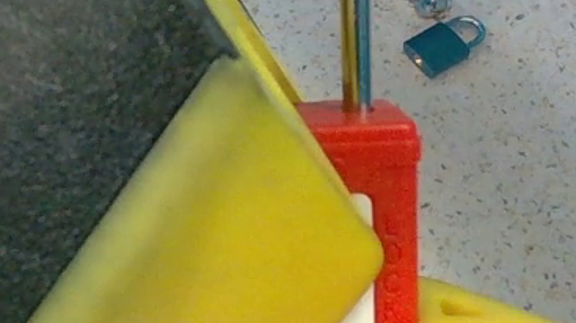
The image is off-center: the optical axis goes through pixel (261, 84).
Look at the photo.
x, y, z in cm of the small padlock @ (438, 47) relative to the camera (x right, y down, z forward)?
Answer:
[9.3, -1.9, 32.1]
